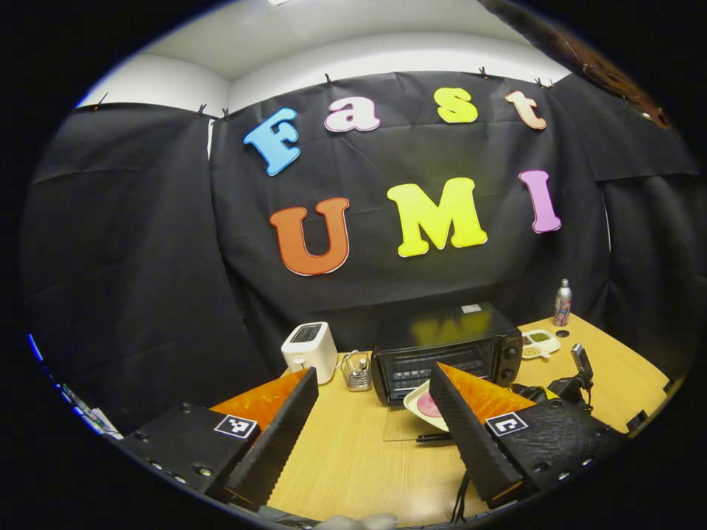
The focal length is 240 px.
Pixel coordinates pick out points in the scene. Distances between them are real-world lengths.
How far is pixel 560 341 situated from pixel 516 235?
46.2 cm

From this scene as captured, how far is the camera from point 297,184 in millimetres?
822

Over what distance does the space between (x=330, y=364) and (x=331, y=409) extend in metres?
0.168

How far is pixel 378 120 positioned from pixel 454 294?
801mm

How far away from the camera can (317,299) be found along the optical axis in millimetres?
845

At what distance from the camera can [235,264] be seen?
2.824ft

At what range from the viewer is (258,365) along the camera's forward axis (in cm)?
84.2

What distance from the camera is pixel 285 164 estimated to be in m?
0.819

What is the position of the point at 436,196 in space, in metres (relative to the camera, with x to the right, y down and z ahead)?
(0.290, -0.281, 0.768)

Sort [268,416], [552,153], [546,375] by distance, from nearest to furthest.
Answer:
[268,416] < [546,375] < [552,153]

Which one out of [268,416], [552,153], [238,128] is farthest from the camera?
[238,128]

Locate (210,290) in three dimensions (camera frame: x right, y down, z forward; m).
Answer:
(-0.530, 0.101, 0.748)

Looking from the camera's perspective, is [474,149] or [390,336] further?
[474,149]

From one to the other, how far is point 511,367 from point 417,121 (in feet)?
3.146

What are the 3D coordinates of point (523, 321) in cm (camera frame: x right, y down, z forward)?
(67.6, 25.6, 73.6)

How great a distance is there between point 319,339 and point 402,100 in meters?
1.036

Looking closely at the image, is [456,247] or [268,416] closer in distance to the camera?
[268,416]

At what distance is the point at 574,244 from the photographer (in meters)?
0.657

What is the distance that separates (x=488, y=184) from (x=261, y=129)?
0.972 m

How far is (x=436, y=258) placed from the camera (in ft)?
2.553

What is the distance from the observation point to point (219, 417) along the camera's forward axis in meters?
0.066

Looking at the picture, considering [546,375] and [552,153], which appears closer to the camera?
[546,375]

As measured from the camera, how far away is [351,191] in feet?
2.628
